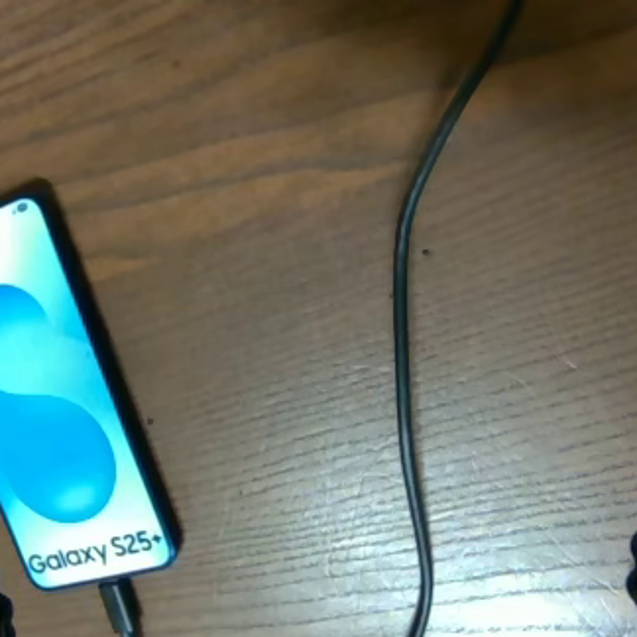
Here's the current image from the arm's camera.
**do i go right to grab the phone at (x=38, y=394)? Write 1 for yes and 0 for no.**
0

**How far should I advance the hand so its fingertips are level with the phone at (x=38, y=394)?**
15.3 centimeters.

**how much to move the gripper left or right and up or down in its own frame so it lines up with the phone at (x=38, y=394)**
Left: 10.5 centimeters, then down: 5.1 centimeters.

